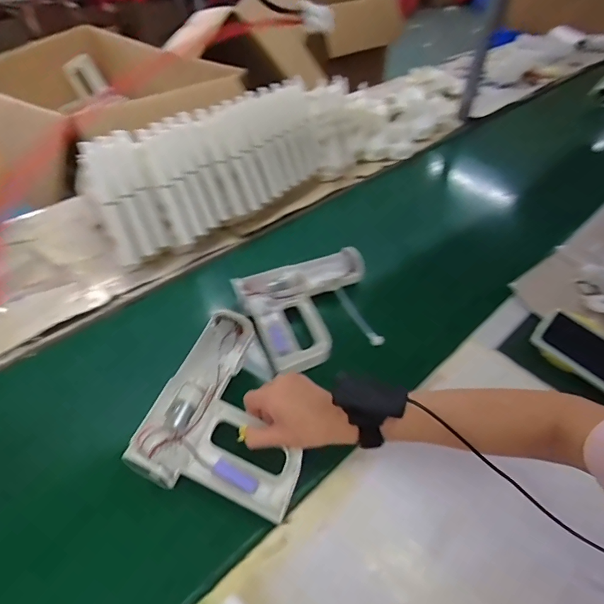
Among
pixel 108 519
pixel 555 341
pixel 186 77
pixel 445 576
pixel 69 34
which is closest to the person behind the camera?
pixel 445 576

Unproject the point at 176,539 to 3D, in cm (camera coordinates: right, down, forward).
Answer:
(-19.9, 37.6, 67.8)

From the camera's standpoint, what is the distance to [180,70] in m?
1.309

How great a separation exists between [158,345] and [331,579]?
19.51 inches

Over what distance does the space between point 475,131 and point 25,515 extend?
4.084 feet

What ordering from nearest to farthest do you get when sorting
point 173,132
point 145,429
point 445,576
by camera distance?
point 445,576 < point 145,429 < point 173,132

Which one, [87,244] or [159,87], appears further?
[159,87]

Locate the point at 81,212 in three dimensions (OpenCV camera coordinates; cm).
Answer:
(-44.0, -17.8, 85.3)

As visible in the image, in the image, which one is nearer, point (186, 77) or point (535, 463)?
point (535, 463)

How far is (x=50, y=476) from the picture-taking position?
0.634 m

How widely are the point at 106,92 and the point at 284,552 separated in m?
1.651

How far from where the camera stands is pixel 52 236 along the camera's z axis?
2.637 ft

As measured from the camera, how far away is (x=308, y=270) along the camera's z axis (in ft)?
2.303

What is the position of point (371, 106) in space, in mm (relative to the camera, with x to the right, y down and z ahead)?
(171, -478, 1049)

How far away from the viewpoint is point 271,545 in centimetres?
42.3

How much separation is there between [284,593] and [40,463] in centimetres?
43.9

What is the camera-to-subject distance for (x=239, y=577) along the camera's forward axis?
408mm

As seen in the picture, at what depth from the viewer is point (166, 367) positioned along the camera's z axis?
2.487 feet

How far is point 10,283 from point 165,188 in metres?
0.292

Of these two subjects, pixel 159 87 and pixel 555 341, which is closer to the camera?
pixel 555 341

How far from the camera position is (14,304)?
2.145 feet

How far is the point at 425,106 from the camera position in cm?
116.6

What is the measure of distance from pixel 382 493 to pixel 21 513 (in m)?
0.503
